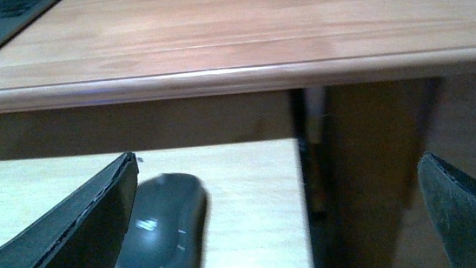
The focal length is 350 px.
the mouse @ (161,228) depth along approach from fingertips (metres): 0.068
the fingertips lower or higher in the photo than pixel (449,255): higher
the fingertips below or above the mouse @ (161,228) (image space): above
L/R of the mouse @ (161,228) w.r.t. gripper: left
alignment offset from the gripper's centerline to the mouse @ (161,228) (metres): left: 0.062 / down: 0.115
